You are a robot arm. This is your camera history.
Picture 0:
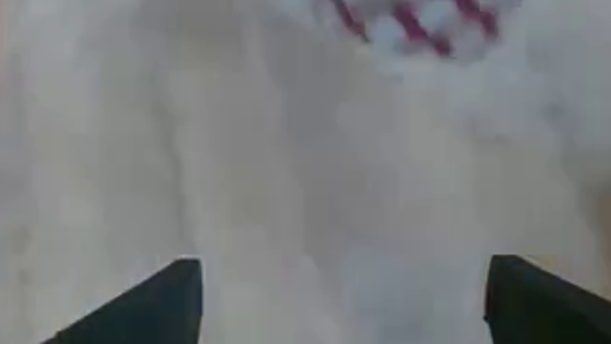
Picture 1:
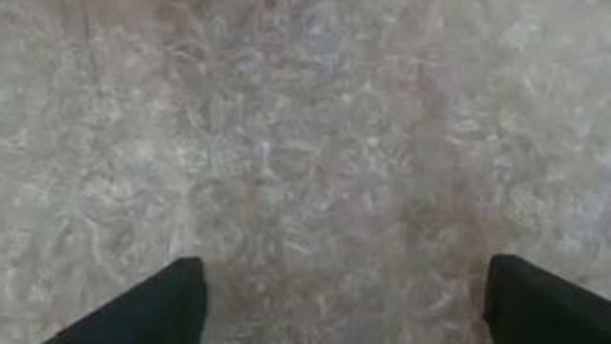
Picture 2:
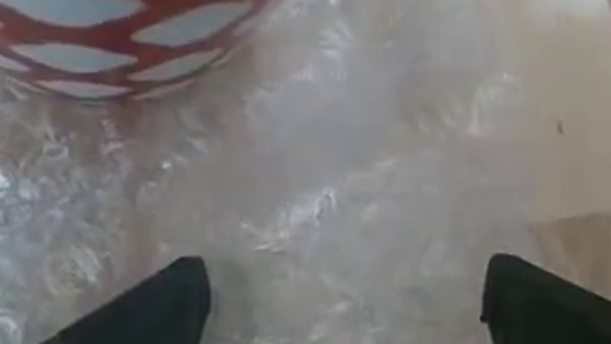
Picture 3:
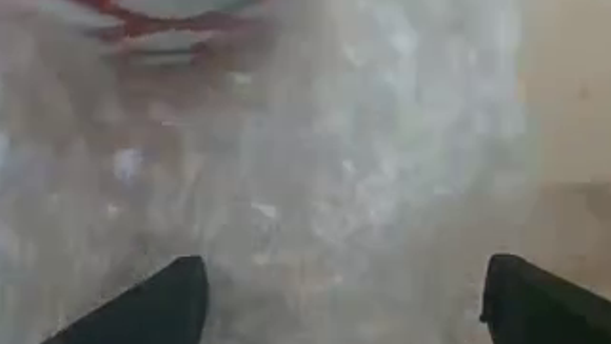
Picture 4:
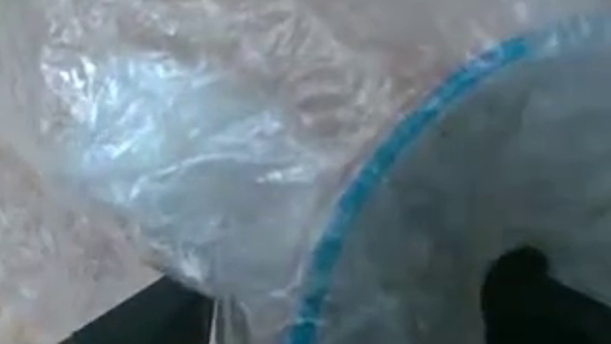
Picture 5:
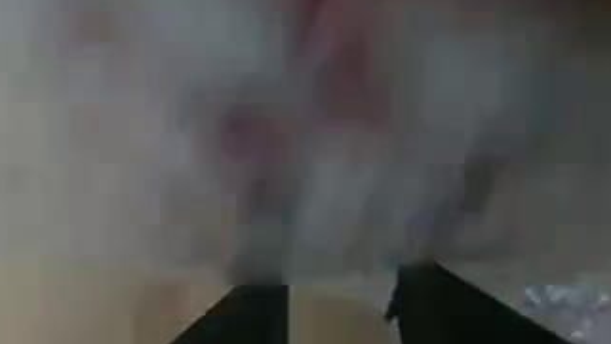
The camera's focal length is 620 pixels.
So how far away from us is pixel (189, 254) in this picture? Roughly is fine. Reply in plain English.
About 5 inches.
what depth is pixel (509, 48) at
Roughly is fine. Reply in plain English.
Depth: 5 inches.
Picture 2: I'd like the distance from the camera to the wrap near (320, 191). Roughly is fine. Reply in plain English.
It's 5 inches away.
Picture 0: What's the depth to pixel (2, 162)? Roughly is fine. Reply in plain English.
About 9 inches.
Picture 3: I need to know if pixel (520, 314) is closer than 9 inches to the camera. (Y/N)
Y
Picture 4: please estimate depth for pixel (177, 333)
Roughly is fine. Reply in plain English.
3 inches from the camera.
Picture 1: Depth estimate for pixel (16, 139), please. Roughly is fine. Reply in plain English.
Looks like 4 inches.
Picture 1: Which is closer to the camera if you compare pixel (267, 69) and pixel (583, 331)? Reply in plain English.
It's pixel (583, 331).
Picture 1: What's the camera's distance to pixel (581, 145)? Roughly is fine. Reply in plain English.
About 5 inches from the camera.
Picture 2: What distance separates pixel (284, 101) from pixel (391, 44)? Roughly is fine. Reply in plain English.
About 1 inch.
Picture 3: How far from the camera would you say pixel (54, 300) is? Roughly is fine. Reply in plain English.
Depth: 4 inches.
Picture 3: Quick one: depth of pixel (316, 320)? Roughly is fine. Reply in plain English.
About 5 inches.
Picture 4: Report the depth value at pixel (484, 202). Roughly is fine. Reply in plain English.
4 inches.
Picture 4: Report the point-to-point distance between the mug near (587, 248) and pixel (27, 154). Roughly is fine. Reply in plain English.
roughly 5 inches
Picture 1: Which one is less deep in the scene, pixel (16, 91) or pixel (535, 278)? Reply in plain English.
Pixel (535, 278) is closer to the camera.
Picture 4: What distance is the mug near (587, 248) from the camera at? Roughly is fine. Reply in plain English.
Looks like 4 inches.
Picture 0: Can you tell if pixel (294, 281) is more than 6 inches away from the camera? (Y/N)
Y
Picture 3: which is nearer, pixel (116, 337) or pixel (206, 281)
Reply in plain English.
The nearer one is pixel (116, 337).
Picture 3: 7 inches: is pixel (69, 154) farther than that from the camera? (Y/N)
N
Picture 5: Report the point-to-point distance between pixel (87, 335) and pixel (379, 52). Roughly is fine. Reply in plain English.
About 3 inches apart.
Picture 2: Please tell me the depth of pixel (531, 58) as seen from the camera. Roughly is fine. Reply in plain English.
Estimated at 6 inches.
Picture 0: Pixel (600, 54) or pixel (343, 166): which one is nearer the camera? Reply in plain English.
Pixel (343, 166) is closer.
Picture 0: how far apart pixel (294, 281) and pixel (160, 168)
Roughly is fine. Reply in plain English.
I'd say 3 inches.
